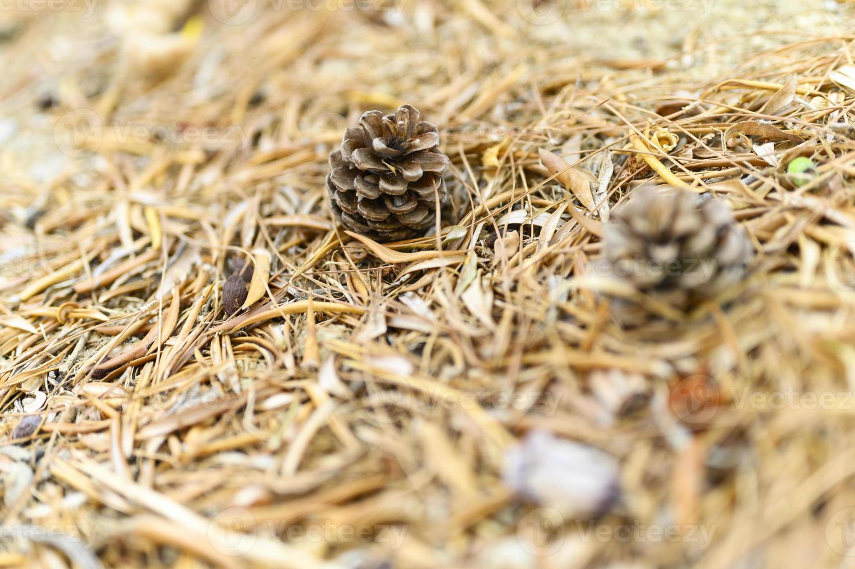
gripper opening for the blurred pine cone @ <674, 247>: 4.2 centimeters.
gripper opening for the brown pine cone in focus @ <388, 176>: 4.5 centimeters.
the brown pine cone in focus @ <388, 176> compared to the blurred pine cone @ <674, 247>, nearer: The blurred pine cone.
